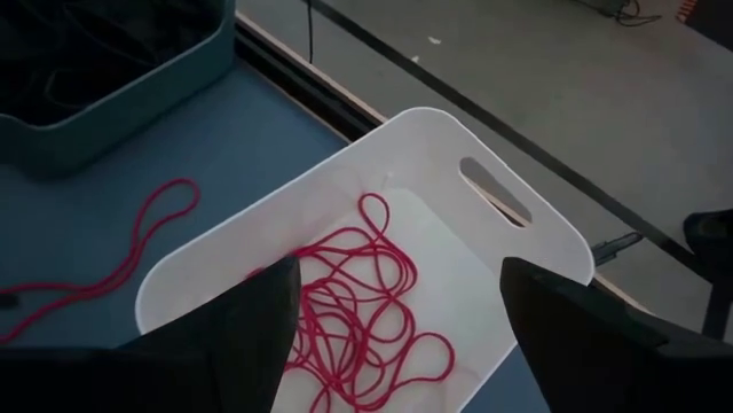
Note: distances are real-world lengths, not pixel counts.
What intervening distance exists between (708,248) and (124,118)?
5.987ft

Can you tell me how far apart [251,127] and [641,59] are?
229.4cm

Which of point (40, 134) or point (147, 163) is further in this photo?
point (147, 163)

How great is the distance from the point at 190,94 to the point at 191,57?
33 mm

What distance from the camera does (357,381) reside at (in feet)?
0.721

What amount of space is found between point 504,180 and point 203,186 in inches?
8.03

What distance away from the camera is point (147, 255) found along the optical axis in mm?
237

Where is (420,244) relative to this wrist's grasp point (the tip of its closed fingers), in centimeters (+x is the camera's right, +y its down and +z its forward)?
(2.6, 0.7, 15.9)

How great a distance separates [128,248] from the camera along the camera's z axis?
0.778 feet

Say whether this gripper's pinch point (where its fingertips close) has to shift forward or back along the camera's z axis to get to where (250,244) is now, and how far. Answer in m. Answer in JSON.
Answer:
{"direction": "forward", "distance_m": 0.094}

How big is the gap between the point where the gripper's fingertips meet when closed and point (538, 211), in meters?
0.135

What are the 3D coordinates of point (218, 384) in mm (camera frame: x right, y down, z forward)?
(-25, 29, 60)

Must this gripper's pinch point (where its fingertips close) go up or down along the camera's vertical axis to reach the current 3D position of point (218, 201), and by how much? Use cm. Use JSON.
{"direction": "up", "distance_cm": 2.4}

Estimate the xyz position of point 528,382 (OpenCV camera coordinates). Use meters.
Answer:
(0.102, 0.113, 0.240)

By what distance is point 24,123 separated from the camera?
0.686 feet

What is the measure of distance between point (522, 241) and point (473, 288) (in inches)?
2.02

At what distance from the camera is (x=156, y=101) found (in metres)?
0.272

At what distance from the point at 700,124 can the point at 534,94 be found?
0.840m

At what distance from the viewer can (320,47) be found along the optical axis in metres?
1.558

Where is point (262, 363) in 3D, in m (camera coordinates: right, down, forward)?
(-0.023, 0.032, 0.078)

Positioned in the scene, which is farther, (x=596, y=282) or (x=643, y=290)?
(x=643, y=290)

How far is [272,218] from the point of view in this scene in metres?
0.198

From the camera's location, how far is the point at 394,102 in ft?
4.860

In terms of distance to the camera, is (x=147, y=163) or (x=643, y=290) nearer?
(x=147, y=163)

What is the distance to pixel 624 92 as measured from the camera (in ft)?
5.741

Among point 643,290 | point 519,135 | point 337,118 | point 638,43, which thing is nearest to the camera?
point 337,118

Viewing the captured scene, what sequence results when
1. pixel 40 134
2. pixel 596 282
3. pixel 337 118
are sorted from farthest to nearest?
pixel 337 118
pixel 596 282
pixel 40 134
